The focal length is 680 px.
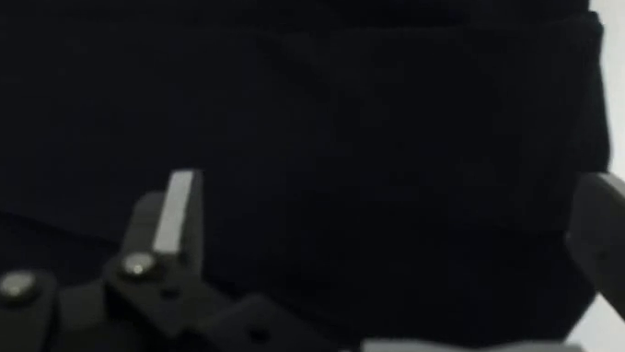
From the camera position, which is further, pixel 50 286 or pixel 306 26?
pixel 306 26

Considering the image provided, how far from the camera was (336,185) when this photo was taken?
0.905 feet

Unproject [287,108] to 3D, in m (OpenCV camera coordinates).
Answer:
(-0.010, -0.028, 0.276)

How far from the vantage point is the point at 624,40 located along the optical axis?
1.024 ft

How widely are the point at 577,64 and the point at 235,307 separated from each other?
223 millimetres

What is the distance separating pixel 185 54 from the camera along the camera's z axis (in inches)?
10.89

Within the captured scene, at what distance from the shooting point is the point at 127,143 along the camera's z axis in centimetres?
27.8

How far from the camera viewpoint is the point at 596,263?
0.158 meters

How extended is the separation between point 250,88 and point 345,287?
90 mm

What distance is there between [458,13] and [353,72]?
0.056m

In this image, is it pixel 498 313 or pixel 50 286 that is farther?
pixel 498 313

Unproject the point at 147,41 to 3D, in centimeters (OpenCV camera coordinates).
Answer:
(-7.0, -5.7, 27.7)

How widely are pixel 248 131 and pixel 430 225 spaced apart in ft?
0.270

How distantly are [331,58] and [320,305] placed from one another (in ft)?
0.330

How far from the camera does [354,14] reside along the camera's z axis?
30.1 cm

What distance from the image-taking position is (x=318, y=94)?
275mm

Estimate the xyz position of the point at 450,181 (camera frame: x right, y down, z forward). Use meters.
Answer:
(0.054, 0.002, 0.275)

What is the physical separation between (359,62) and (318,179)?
50 millimetres

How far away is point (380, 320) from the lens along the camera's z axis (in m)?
0.282

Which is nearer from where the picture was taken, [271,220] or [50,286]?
[50,286]

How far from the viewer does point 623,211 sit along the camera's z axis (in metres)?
0.149
